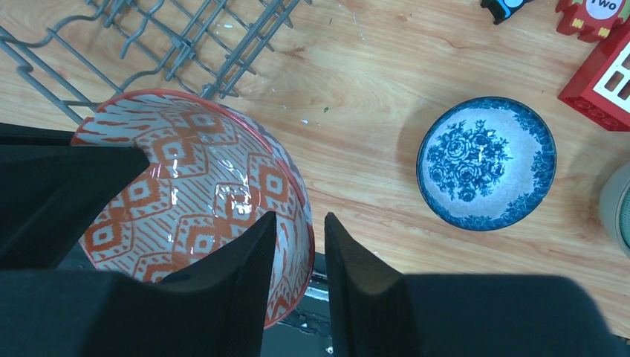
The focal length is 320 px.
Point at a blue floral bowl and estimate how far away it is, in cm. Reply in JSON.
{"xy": [486, 155], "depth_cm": 32.0}
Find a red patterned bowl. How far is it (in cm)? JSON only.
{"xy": [219, 178], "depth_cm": 17.7}
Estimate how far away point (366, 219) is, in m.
0.352
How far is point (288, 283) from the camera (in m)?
0.147
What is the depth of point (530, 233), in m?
0.341
